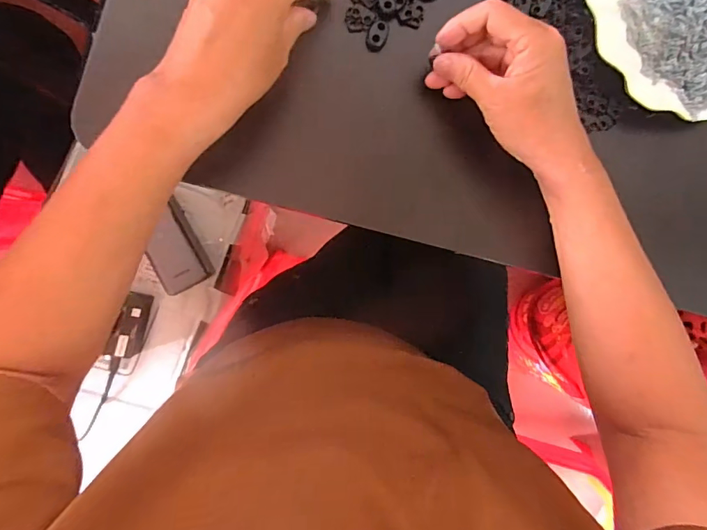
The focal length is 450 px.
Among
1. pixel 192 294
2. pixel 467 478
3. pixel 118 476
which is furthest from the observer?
pixel 192 294

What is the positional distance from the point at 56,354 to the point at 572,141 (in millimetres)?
346

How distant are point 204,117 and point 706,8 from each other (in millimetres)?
405

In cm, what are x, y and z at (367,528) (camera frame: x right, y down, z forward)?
(0.8, 12.7, 23.0)

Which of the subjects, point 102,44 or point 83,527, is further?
point 102,44

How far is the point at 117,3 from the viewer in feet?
1.097

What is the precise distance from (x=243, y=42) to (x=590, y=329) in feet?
0.997

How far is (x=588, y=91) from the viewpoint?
0.351 metres

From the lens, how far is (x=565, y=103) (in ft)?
0.909

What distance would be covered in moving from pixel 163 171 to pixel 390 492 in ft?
0.731

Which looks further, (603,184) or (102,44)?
(102,44)

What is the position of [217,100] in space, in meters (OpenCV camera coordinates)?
(-0.080, -0.098, 0.266)

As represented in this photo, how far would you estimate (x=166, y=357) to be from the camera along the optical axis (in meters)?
0.632

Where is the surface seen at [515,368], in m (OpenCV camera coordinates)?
(0.392, 0.246, 1.089)

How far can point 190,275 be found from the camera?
0.586m

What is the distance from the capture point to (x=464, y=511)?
258 mm

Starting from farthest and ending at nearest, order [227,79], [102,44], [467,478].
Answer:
[102,44] → [467,478] → [227,79]

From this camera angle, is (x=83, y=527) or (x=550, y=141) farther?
(x=550, y=141)

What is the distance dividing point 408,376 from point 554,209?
0.184 meters

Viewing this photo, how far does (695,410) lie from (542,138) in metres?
0.211

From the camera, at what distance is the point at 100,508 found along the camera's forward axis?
0.667 feet

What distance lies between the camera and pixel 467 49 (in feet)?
1.031

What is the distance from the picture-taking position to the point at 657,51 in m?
0.347
